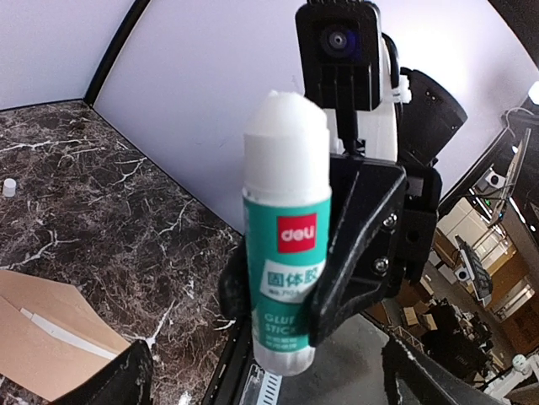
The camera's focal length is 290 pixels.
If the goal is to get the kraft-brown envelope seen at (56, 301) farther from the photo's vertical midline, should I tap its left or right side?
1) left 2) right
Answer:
2
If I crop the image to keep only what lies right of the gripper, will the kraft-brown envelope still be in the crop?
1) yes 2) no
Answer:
2
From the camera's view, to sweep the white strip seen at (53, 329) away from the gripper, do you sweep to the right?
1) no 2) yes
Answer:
1
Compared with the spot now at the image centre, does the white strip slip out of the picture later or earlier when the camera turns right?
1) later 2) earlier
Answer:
2
